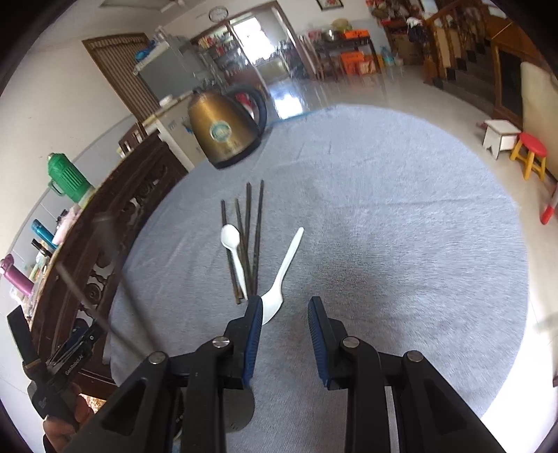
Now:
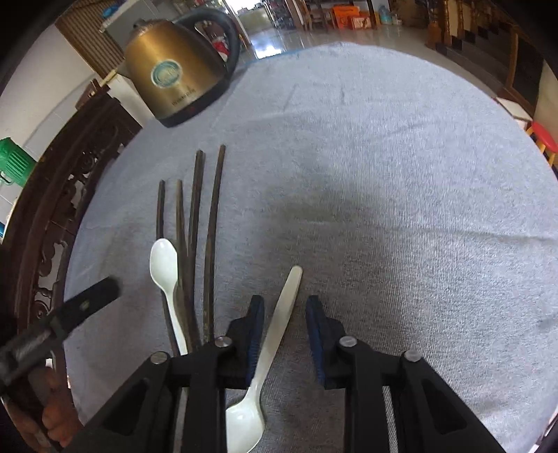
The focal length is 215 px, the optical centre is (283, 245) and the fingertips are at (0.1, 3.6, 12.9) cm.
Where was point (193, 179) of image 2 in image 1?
[245, 198]
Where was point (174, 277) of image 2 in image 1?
[235, 242]
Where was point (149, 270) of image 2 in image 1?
[220, 241]
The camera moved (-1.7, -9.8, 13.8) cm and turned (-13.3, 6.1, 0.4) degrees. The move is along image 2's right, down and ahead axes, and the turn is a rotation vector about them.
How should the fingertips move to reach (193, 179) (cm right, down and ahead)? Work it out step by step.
Match in image 1: (245, 198)
Lens distortion: too large to triangulate
Depth by eye ≈ 18.8 cm
Right of the camera ≈ -8.7 cm
Down from the camera ≈ -6.4 cm
From the fingertips = (right, down, depth) - fingertips = (-8.7, -6.4, 18.8) - (0.1, 3.6, 12.9) = (-8.8, -10.0, 5.9) cm
Would the fingertips close on that exact spot? no
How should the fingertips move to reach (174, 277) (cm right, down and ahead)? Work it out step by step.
Match in image 1: (235, 242)
Lens distortion: noticeable, but triangulation still works here
Corrected for the turn = (235, 242) rotated by (13.3, -6.1, -0.4) degrees = (208, 191)
Shift in y = 191 - 277 = -86 px
Pixels from centre = 191 - 245 = -54 px
Depth = (focal length × move down - pixels from centre × move ahead) / shift = (215 × (-9.8) - (-54) × 13.8) / (-86) = (-2107 - (-745.2)) / (-86) = -1361.8 / (-86) = 15.8 cm
Right of the camera ≈ -8.9 cm
Down from the camera ≈ 2.6 cm
From the fingertips = (right, down, depth) - fingertips = (-8.9, 2.6, 15.8) - (0.1, 3.6, 12.9) = (-9.0, -1.0, 2.9) cm
Would the fingertips close on that exact spot? no
